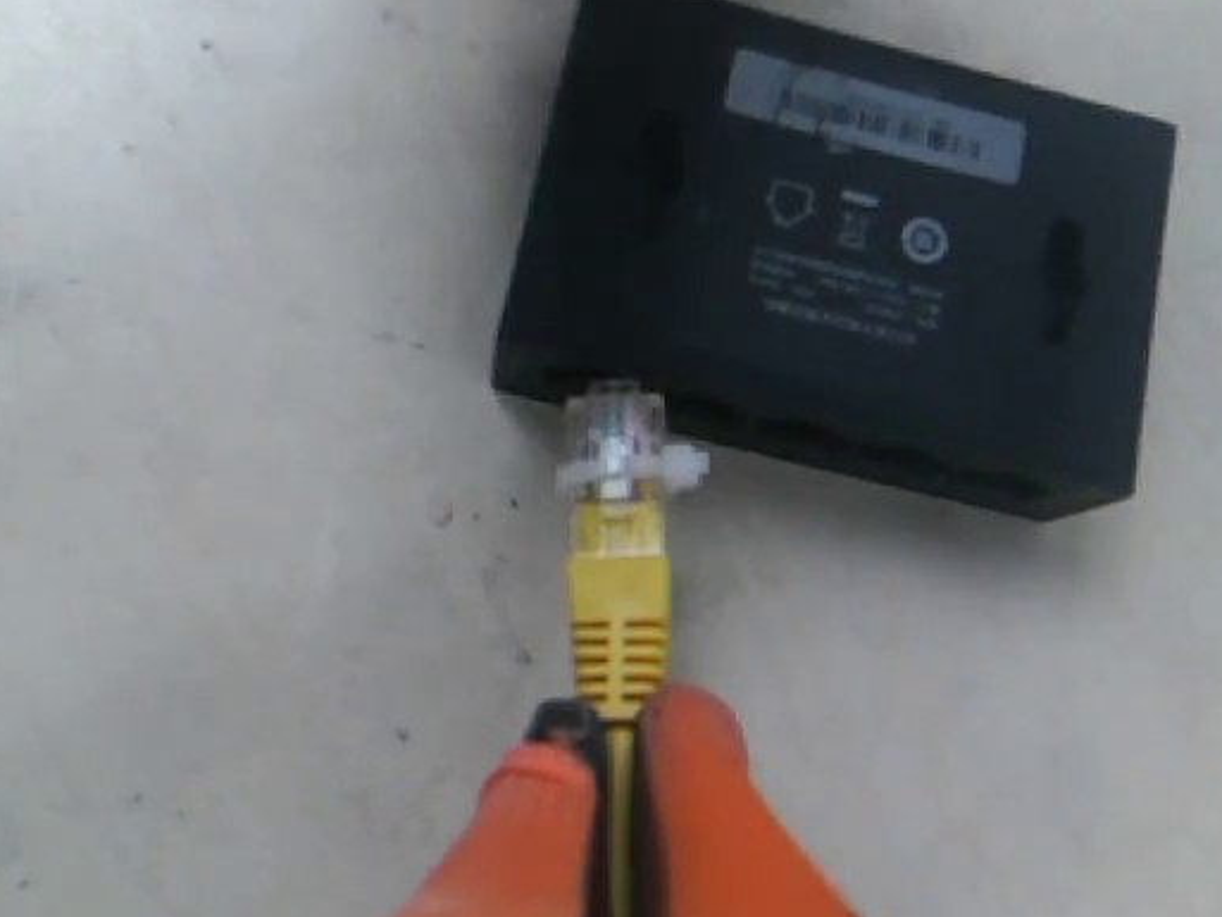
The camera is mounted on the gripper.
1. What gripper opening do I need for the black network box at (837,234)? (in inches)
approx. 2.2 inches
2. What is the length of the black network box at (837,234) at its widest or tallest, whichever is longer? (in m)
approx. 0.080 metres
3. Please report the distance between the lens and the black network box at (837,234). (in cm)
approx. 14.7 centimetres
